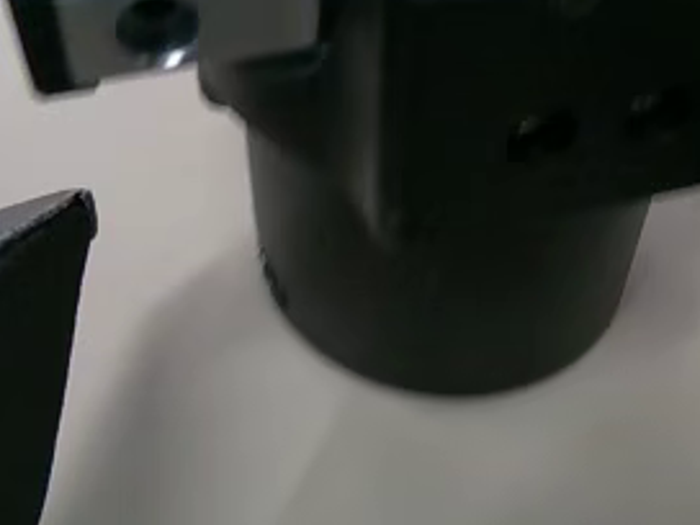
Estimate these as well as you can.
(1) does the spot at (387,124) sit closer to the lens than the spot at (196,253) does
Return a boolean.
Solution: true
(2) What depth does the camera see the spot at (158,479) at? Measure in inches. Digits only.
Solution: 4.6
(3) Let me know the depth of the spot at (204,328). Measure in inches. Digits only.
Solution: 5.1
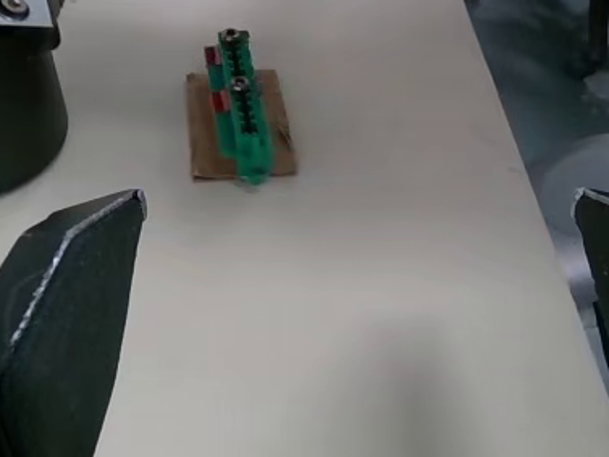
(4) does the spot at (202,89) sit closer to the lens than the spot at (422,325) does
Return a boolean.
Solution: false
(5) What depth does the camera see the spot at (415,378) at? Measure in inches. Digits only.
Solution: 5.5
(6) Let me know the depth of the spot at (285,150). Measure in inches. Digits only.
Solution: 6.8
